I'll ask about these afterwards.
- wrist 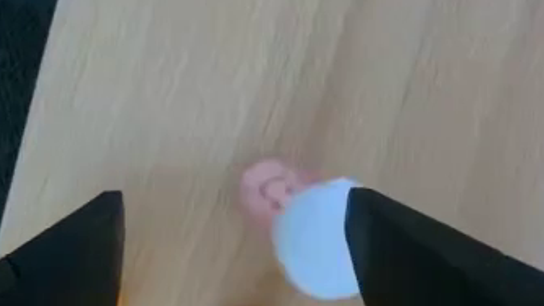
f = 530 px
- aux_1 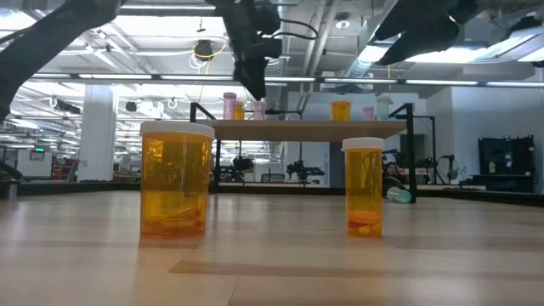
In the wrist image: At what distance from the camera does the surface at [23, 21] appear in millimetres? I'd estimate 628 millimetres.
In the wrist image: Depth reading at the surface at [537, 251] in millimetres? Somewhere near 188 millimetres.
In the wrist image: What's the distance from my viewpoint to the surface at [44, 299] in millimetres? I'd estimate 62 millimetres.
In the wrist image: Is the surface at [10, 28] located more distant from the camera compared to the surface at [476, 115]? Yes
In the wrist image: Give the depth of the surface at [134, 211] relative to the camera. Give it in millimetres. 181 millimetres or so.
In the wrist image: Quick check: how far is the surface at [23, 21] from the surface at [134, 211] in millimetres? The distance is about 555 millimetres.
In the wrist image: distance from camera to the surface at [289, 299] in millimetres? About 185 millimetres from the camera.
